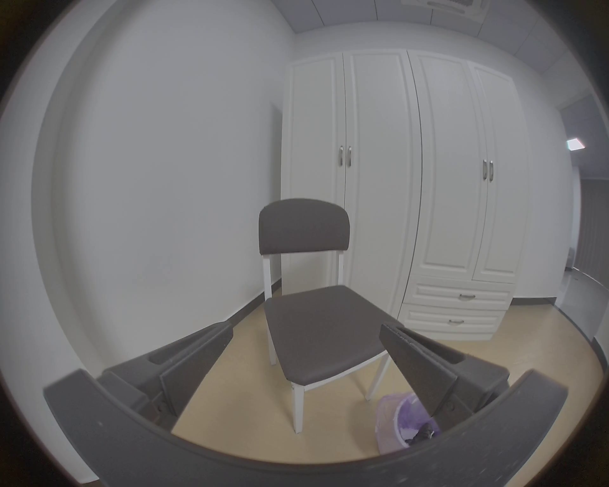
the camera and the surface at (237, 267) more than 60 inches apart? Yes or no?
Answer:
no
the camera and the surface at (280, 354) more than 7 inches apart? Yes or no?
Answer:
yes
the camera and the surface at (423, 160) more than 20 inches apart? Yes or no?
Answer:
yes
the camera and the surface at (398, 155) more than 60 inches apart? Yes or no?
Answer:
no
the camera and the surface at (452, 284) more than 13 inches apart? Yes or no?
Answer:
yes
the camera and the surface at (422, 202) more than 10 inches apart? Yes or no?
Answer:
yes
